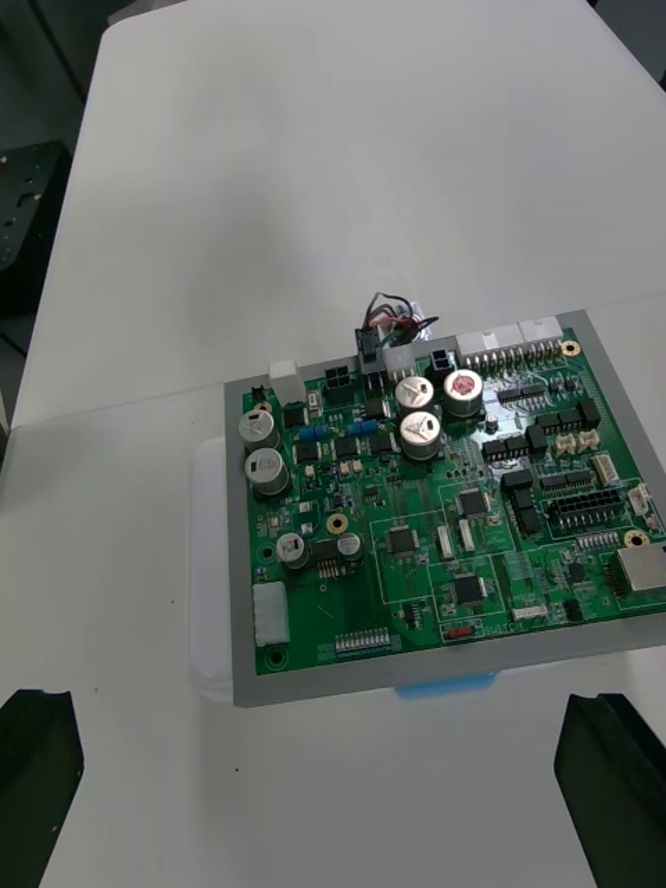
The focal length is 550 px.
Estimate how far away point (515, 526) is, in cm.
23.0
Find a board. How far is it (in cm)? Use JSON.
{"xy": [401, 587], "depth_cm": 22.6}
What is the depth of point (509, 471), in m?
0.242
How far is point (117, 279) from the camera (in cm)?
58.8
